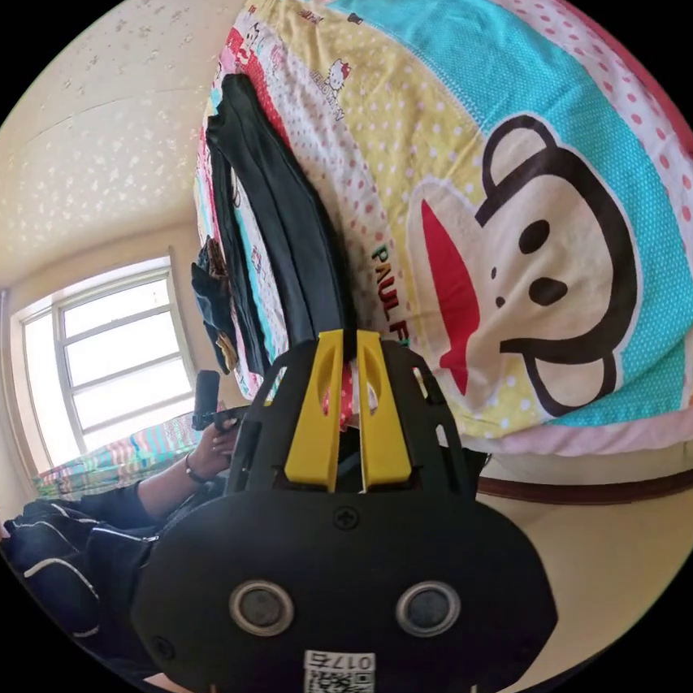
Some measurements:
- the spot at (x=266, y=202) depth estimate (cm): 31.8
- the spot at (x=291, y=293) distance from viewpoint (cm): 33.0
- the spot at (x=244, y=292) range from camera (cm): 53.1
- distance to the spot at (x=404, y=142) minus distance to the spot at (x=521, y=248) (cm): 3.2
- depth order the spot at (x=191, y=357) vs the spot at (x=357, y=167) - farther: spot at (x=191, y=357)
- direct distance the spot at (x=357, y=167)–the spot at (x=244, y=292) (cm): 45.1
